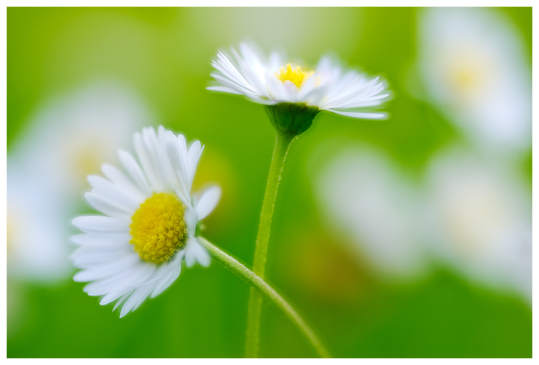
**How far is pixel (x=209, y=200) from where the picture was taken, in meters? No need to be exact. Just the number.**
0.07

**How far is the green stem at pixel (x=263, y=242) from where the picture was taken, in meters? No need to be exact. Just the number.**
0.07

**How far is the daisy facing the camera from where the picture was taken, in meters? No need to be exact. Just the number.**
0.08

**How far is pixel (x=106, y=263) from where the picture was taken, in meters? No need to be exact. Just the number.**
0.08

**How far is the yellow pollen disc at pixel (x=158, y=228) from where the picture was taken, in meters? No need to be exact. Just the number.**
0.07

